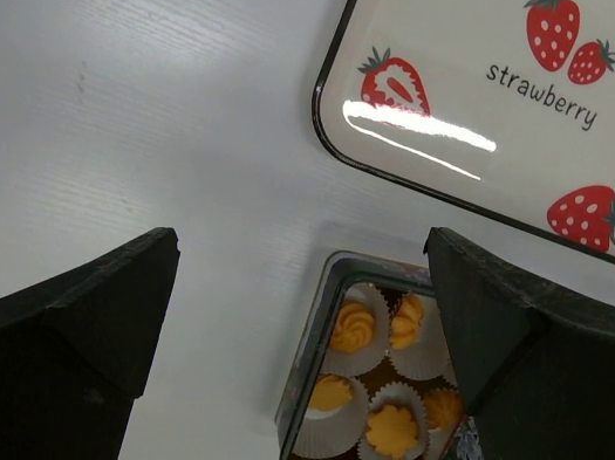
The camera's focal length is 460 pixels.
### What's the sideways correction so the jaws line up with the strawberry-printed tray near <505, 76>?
right 15cm

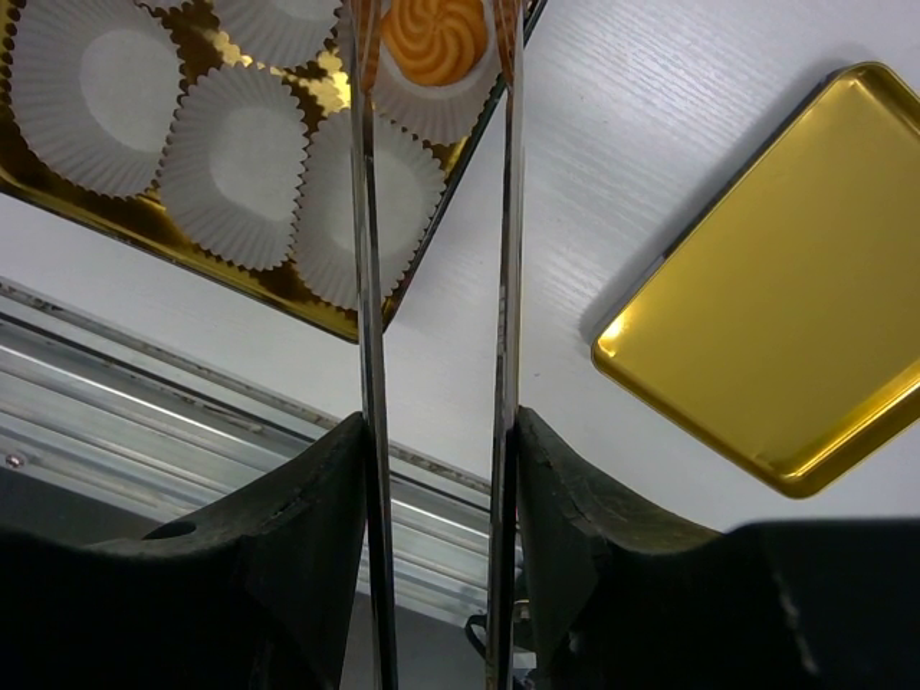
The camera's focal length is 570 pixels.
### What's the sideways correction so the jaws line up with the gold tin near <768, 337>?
right 17cm

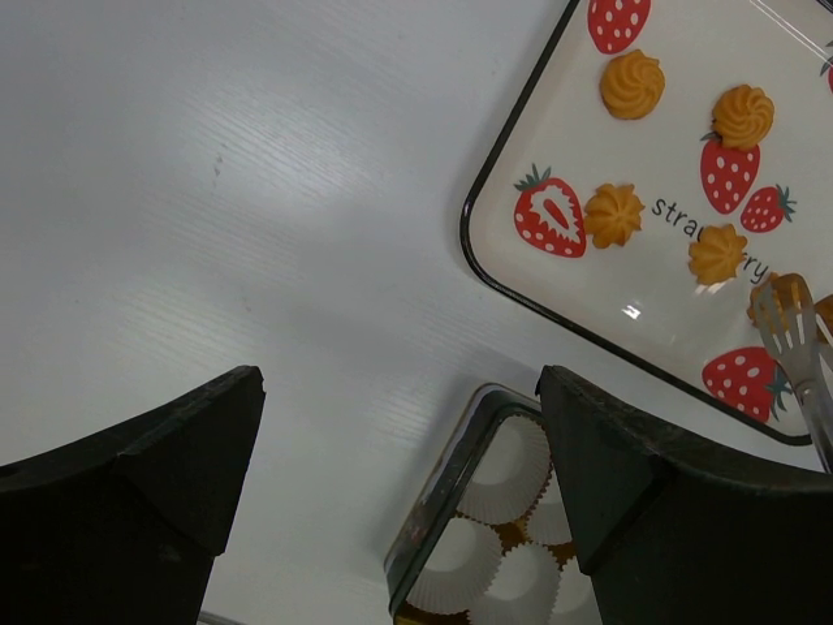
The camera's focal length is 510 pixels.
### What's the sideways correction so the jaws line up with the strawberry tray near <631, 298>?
right 16cm

